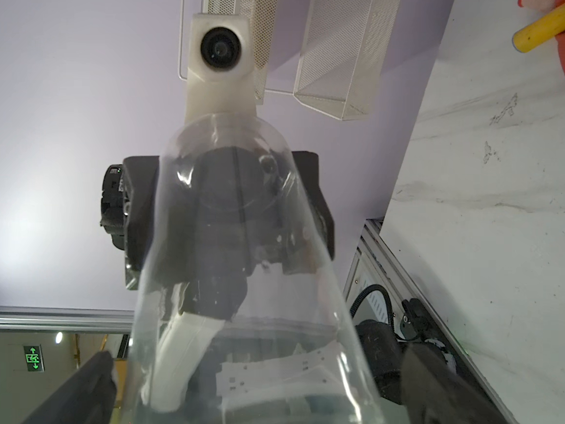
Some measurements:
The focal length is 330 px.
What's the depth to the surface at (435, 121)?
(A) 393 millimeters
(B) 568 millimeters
B

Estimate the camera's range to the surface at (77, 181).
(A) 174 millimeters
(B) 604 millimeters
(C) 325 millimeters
B

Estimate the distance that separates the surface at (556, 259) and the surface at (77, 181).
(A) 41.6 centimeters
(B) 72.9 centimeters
B

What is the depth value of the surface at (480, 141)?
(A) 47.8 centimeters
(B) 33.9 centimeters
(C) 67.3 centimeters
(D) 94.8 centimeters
A

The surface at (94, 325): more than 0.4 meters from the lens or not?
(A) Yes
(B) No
A

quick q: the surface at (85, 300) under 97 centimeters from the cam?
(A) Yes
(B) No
A

